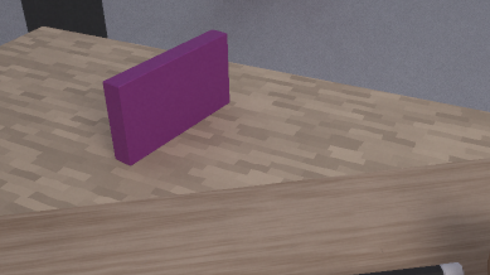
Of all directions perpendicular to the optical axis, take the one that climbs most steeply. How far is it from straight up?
32 deg.
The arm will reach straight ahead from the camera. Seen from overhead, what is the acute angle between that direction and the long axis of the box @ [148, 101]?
37 deg.
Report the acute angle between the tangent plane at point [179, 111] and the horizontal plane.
90 deg.
